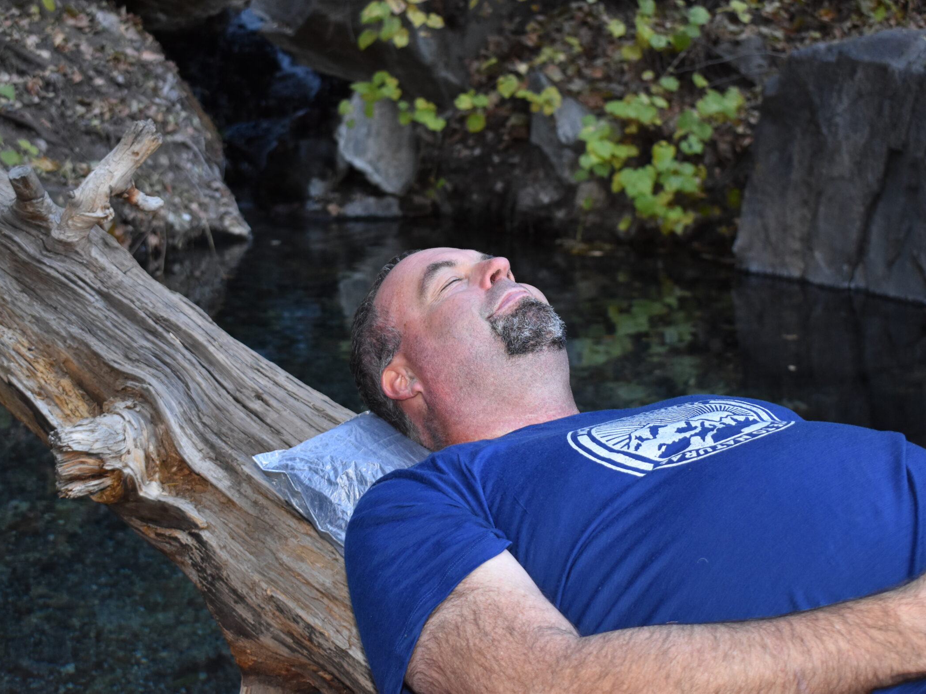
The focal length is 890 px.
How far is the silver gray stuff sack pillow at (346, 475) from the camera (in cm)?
187.6
